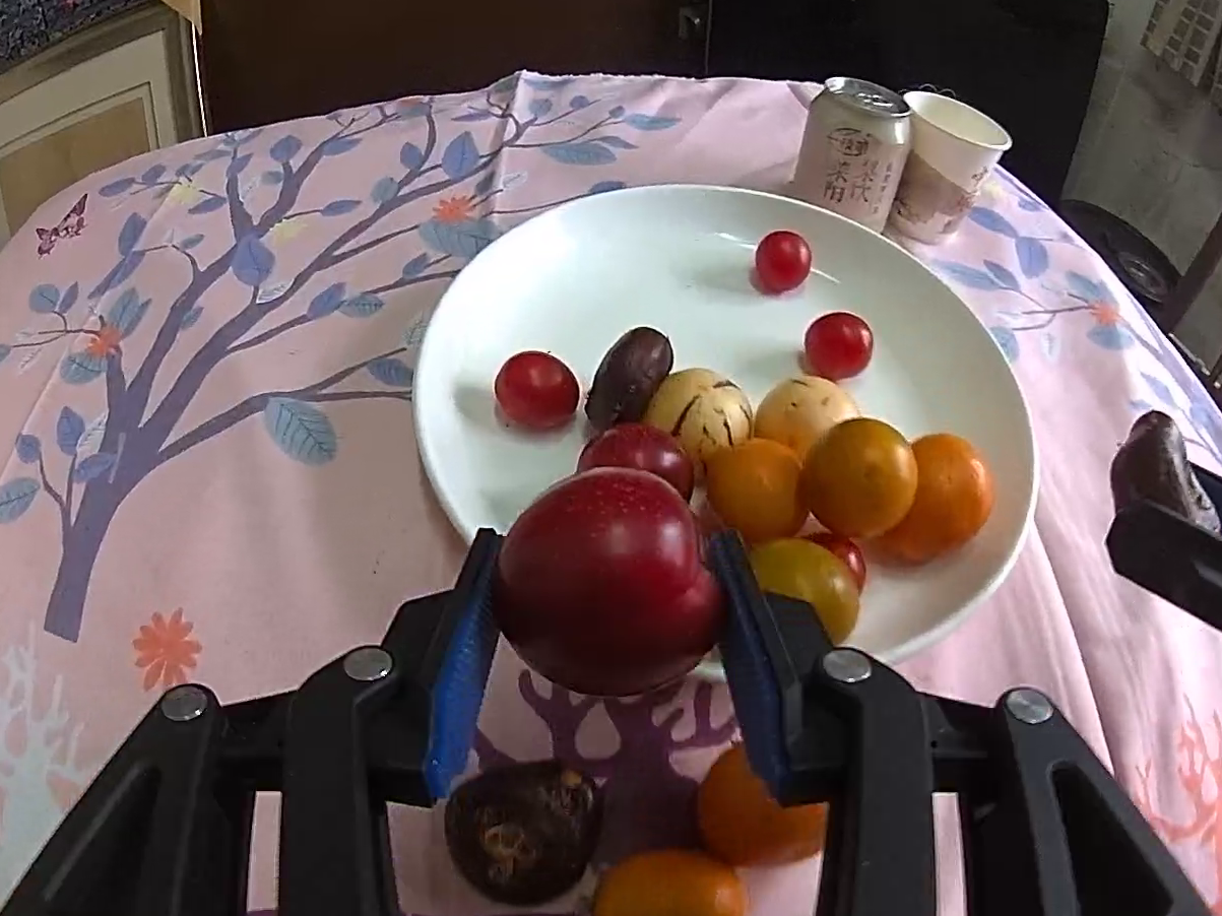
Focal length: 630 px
gripper aperture needed for the red plum?
(A) 3.7 centimeters (B) 7.7 centimeters

(A) 3.7 centimeters

The pink tablecloth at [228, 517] — depth?
(A) 10.4 centimeters (B) 21.3 centimeters (C) 14.9 centimeters

(B) 21.3 centimeters

What is the distance between the pink tablecloth and the dark round fruit at [523, 833], measured point to point?
(A) 63.6 centimeters (B) 32.4 centimeters (C) 16.5 centimeters

(C) 16.5 centimeters

Do you think the dark round fruit or the white plate is closer to the camera?
(A) the dark round fruit (B) the white plate

(A) the dark round fruit

How far are the white plate at [615, 252] and the red plum at [608, 581] from each other?
(A) 23.8 centimeters (B) 37.5 centimeters

(A) 23.8 centimeters

